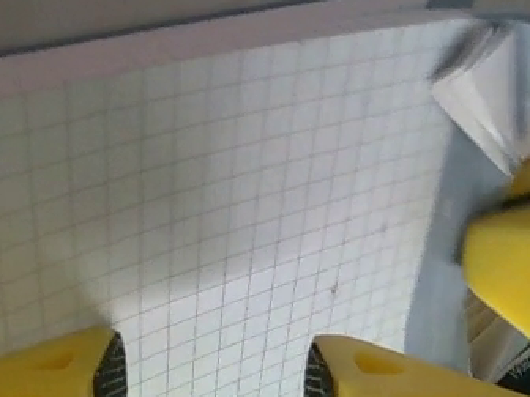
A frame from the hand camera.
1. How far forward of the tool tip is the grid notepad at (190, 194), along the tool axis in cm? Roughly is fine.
2 centimeters
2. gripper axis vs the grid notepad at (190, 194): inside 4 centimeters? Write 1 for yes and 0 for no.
1
